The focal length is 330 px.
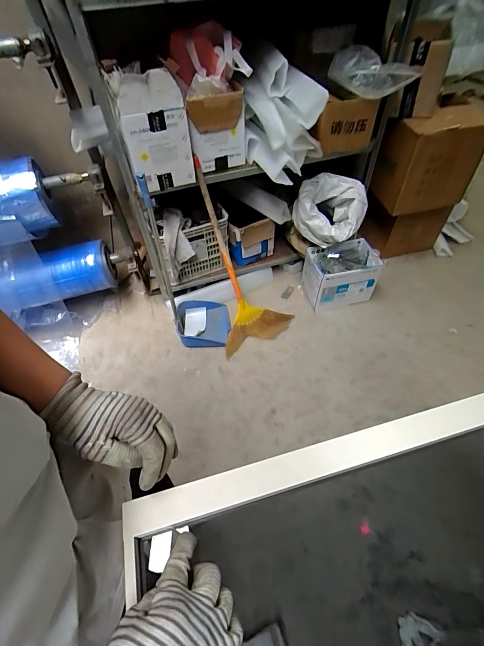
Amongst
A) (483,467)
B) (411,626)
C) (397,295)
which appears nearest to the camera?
(411,626)

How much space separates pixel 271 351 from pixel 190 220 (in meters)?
0.718

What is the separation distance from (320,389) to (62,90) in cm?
140.9

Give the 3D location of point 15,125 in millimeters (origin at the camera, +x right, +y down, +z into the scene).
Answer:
(-923, -805, 1323)

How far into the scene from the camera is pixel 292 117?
1.164 metres

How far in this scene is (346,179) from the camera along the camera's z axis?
61.72 inches

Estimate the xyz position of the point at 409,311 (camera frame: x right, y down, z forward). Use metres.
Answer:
(0.890, -0.059, 1.727)

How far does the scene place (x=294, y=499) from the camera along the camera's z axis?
119.6 centimetres

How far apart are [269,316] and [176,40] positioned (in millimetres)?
1110

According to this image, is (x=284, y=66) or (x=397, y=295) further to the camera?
(x=397, y=295)

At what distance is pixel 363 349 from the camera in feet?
5.069

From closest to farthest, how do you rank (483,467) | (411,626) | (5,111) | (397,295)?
(411,626) → (483,467) → (5,111) → (397,295)

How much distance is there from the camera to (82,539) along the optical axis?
0.317m

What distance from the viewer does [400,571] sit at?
983 mm

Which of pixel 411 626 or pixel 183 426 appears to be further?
pixel 183 426

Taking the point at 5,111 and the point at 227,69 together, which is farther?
the point at 5,111

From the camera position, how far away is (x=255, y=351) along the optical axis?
5.153ft

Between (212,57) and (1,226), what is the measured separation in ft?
3.104

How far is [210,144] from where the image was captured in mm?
1196

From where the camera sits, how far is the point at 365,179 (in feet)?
5.455

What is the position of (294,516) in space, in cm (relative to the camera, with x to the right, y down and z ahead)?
(18.3, 67.2, 113.2)

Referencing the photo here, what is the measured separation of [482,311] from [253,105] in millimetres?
1535

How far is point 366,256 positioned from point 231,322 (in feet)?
2.591
